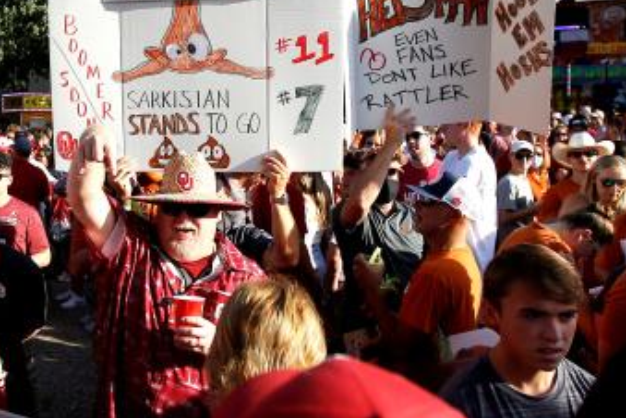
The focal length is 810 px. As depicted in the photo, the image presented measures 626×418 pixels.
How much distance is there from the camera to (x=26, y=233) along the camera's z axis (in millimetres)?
4749

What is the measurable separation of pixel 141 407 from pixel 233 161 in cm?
134

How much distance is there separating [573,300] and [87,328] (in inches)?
193

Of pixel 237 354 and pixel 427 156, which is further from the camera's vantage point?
pixel 427 156

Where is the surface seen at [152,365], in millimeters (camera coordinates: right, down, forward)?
(-523, 504, 2704)

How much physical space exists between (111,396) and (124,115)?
4.96ft

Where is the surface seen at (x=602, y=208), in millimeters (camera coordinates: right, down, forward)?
(1701, -9, 4755)

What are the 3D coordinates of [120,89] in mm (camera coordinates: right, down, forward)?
(-907, -564, 3798)

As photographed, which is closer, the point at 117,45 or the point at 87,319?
the point at 117,45

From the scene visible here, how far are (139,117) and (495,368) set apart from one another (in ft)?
7.05

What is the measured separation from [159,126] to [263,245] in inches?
30.2

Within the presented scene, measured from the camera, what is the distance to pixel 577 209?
4839 millimetres

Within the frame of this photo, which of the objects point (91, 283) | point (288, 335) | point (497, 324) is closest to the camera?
point (288, 335)

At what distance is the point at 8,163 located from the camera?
537 cm

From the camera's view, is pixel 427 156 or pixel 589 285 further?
pixel 427 156

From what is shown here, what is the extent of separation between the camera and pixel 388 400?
3.46 feet

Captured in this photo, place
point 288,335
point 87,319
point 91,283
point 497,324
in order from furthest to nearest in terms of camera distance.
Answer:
point 87,319, point 91,283, point 497,324, point 288,335

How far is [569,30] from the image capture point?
15.3 metres

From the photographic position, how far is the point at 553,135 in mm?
9974

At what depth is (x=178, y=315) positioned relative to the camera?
8.72ft

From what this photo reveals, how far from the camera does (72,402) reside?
529 cm

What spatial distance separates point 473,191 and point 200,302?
1.60m

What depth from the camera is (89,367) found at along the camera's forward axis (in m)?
5.98
